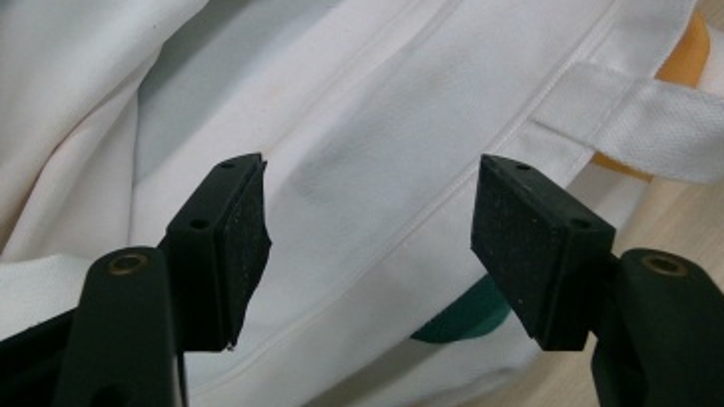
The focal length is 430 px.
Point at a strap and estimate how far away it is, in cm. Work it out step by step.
Location: (667, 128)
Edges: (640, 168), (661, 83)
Size in pixels = sqrt((661 - 640)^2 + (168 - 83)^2) = 88 px
True size: about 2.3 cm
Distance = focal length * true size / size in pixels = 430 * 2.3 / 88 = 11.2 cm
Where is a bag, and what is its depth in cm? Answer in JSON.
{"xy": [130, 64], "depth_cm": 17.3}
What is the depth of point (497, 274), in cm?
9.5
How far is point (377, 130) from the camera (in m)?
0.16
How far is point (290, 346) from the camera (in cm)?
13.8
